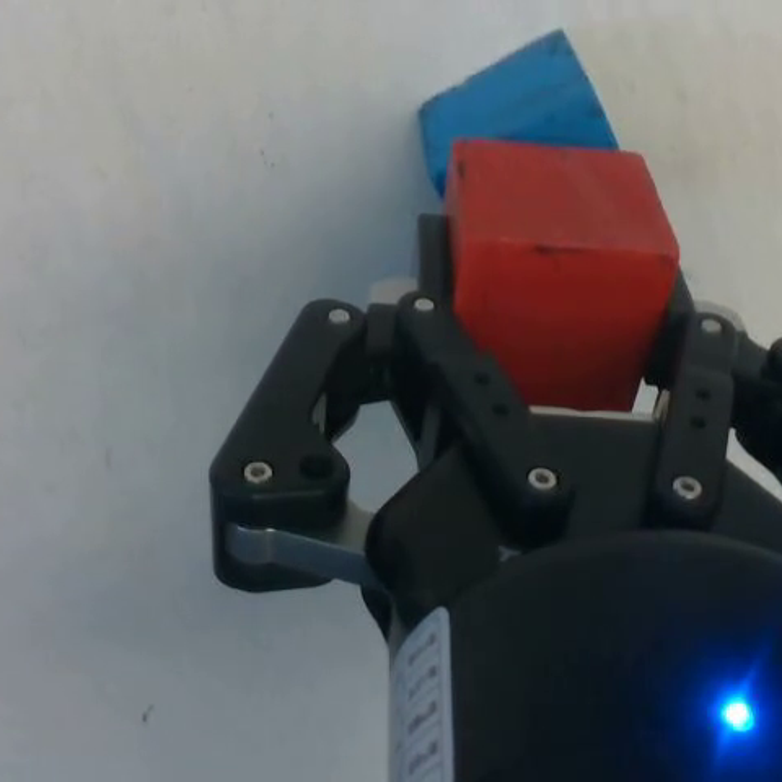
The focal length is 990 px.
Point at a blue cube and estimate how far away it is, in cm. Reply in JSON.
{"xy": [518, 108], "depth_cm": 27.8}
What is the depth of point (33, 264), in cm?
33.7
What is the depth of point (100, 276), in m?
0.342
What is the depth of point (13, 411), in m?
0.376
